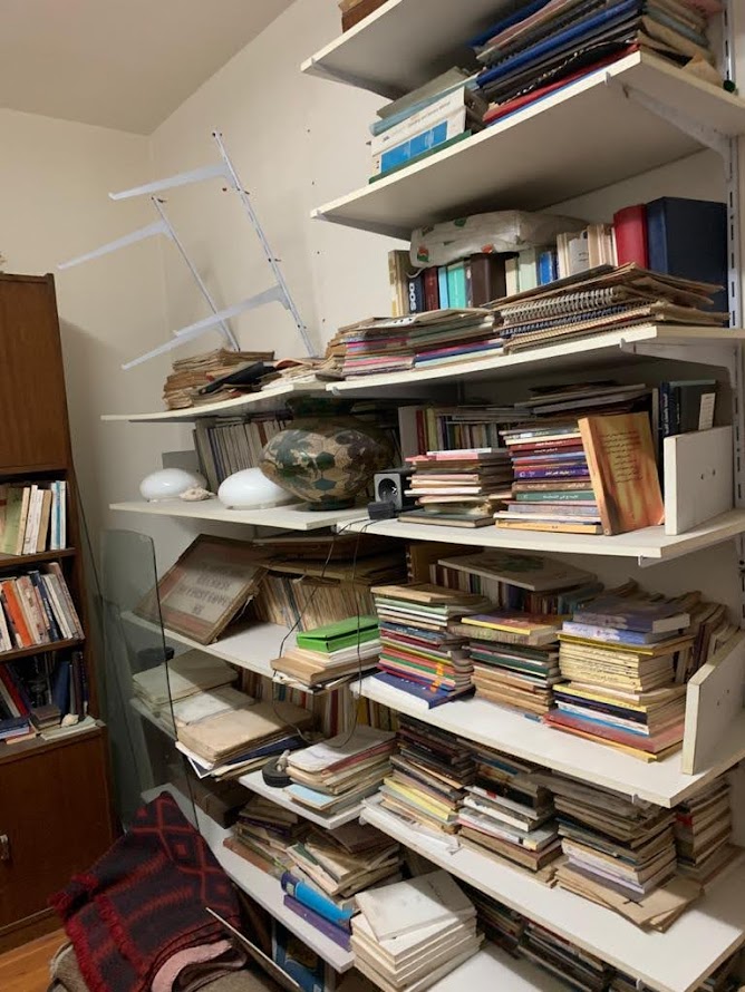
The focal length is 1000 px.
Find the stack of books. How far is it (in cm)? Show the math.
Location: (602, 307)
Endpoints: (500, 318), (716, 289)
Size in pixels = sqrt((716 - 500)^2 + (318 - 289)^2) = 218 px
Actual size: about 36.5 cm
Depth = focal length * actual size / size in pixels = 1000 * 36.5 / 218 = 167.4 cm
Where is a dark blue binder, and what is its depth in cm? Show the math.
Location: (689, 241)
Endpoints: (661, 197), (728, 308)
Size in pixels = sqrt((728 - 661)^2 + (308 - 197)^2) = 130 px
Actual size: about 22.7 cm
Depth = focal length * actual size / size in pixels = 1000 * 22.7 / 130 = 174.6 cm
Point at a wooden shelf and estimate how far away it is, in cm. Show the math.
Location: (245, 515)
Endpoints: (109, 506), (357, 519)
Size in pixels = sqrt((357 - 109)^2 + (519 - 506)^2) = 248 px
Actual size: about 60.1 cm
Depth = focal length * actual size / size in pixels = 1000 * 60.1 / 248 = 242.3 cm
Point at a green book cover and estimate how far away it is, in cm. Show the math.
Location: (339, 634)
Endpoints: (298, 644), (377, 625)
Size in pixels = sqrt((377 - 298)^2 + (644 - 625)^2) = 81 px
Actual size: about 18.7 cm
Depth = focal length * actual size / size in pixels = 1000 * 18.7 / 81 = 230.9 cm
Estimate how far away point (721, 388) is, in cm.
186.4
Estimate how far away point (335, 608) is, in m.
2.553
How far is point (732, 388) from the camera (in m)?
1.844
